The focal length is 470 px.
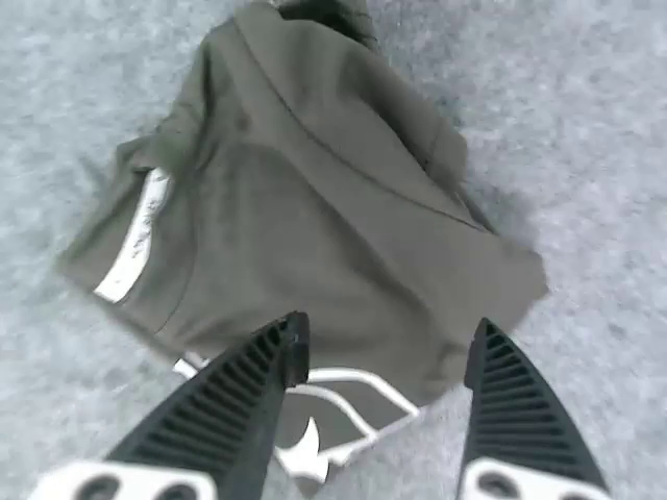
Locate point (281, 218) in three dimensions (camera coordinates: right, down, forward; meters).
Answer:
(-0.018, -0.011, 0.185)

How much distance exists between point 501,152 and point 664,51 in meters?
0.073

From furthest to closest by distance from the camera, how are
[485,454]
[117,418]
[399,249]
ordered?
[117,418], [399,249], [485,454]

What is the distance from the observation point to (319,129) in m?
0.170

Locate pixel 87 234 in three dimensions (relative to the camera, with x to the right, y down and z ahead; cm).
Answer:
(-9.8, -0.4, 19.2)

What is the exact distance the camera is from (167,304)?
0.633 ft

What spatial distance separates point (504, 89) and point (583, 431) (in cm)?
15.8

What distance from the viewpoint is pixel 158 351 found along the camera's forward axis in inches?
8.35

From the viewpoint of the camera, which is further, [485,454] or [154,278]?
[154,278]

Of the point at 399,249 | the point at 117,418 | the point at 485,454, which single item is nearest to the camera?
the point at 485,454

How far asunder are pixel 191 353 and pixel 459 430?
0.414 ft

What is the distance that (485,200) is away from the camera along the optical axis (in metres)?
0.202

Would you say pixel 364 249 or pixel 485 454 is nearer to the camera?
pixel 485 454

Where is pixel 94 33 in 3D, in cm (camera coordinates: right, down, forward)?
(-9.6, -8.7, 19.5)

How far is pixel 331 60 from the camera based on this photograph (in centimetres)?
16.7

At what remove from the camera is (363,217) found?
0.580 feet

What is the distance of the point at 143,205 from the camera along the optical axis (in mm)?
186

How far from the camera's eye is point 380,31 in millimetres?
191

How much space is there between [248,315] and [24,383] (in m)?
0.124

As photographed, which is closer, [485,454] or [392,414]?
[485,454]

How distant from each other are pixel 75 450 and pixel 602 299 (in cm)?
25.6

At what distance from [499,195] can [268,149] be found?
0.098 metres

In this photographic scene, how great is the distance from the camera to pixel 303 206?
183 millimetres
